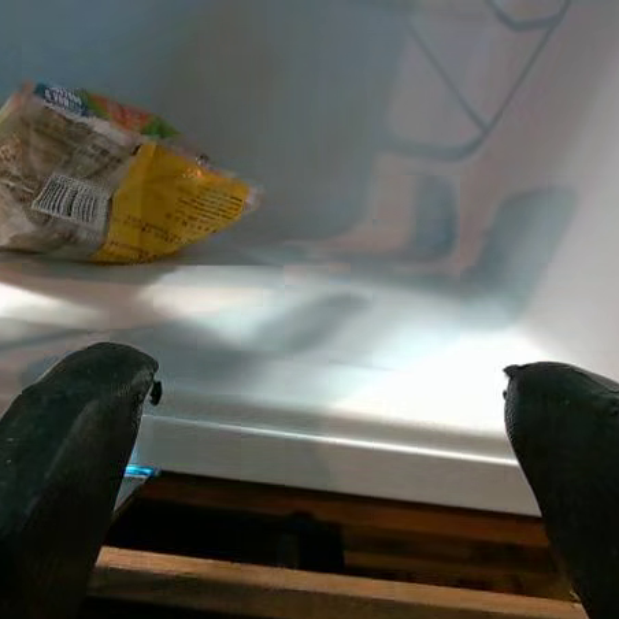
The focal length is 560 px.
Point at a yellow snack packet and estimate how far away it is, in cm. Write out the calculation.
Location: (80, 177)
Edge pixels: (98, 262), (99, 95)
Size in pixels = √((99 − 98)² + (262 − 95)²) = 167 px
True size ≈ 7.1 cm
Depth = focal length × true size ÷ size in pixels = 560 × 7.1 ÷ 167 = 23.8 cm
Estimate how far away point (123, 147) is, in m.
0.23
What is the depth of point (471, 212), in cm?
30.6
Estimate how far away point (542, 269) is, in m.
0.23
